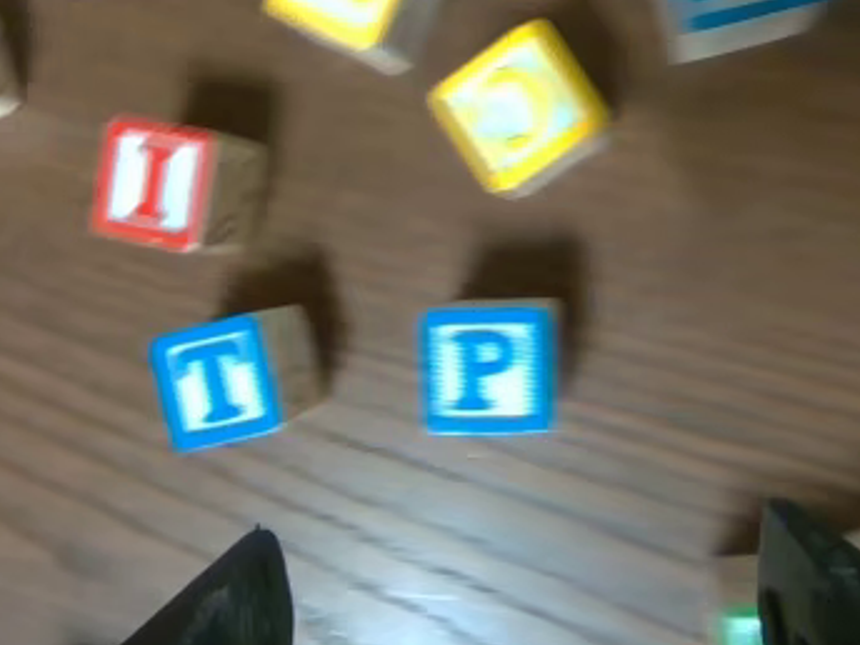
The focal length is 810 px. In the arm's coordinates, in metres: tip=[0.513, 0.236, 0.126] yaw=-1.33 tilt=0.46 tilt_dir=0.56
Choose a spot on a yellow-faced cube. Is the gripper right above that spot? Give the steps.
Yellow-faced cube: pixel (521, 113)
Going straight down, the gripper lands at: (575, 423)
Gap right in the picture ~ -0.010 m
Gap up in the picture ~ 0.076 m
Picture right, in the arm's axes = (cos(yaw), sin(yaw)) = (cos(-1.33), sin(-1.33)) = (0.238, -0.971)
Picture up, in the arm's axes = (-sin(yaw), cos(yaw)) = (0.971, 0.238)
Move = gap right * picture right + gap up * picture up = -0.010 * (0.238, -0.971) + 0.076 * (0.971, 0.238) = (0.071, 0.028) m
New position = tip + move = (0.513, 0.236) + (0.071, 0.028) = (0.584, 0.264) m
Distance to move = sqrt(0.071**2 + 0.028**2) = 0.076 m
Lined up (within 0.02 m)? 0.076 >= 0.02, so no
